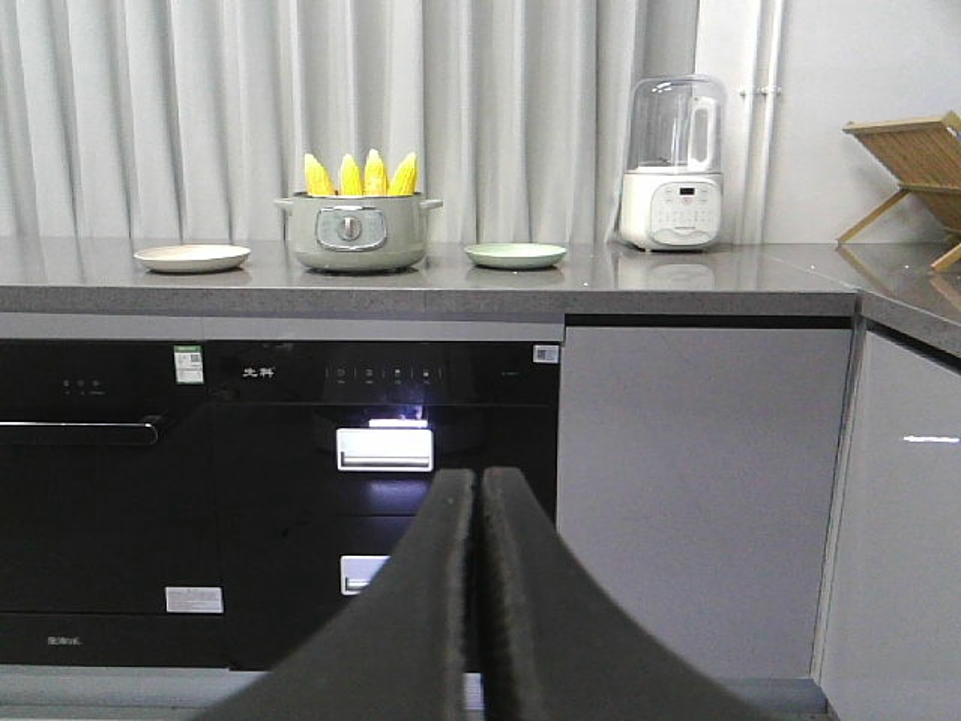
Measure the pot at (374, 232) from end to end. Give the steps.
Real span ≈ 24.2 cm
Endpoints: (288, 231), (425, 233)
Apparent span = √((425 − 288)² + (233 − 231)²) = 137 px
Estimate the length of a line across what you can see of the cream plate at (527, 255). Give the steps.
Real span ≈ 17.6 cm
Endpoints: (469, 255), (563, 255)
Apparent span = 563 − 469 = 94 px
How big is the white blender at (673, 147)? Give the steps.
Real span ≈ 36.0 cm
Endpoints: (668, 248), (677, 77)
Apparent span = √((677 − 668)² + (248 − 77)²) = 171 px
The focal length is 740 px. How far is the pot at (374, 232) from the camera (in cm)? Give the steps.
Distance = focal length × real span / apparent span = 740 × 24.2 / 137 = 130.7 cm
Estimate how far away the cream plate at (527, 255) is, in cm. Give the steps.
Distance = focal length × real span / apparent span = 740 × 17.6 / 94 = 138.6 cm
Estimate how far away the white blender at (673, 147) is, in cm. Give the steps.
Distance = focal length × real span / apparent span = 740 × 36.0 / 171 = 155.8 cm
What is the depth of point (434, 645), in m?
0.070
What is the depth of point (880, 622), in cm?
114.6
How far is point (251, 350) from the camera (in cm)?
122.6
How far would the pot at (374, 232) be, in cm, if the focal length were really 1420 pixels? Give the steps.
Distance = focal length × real span / apparent span = 1420 × 24.2 / 137 = 250.8 cm
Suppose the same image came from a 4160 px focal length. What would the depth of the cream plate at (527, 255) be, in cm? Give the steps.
Distance = focal length × real span / apparent span = 4160 × 17.6 / 94 = 778.9 cm
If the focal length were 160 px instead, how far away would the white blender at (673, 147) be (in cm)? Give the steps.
Distance = focal length × real span / apparent span = 160 × 36.0 / 171 = 33.7 cm
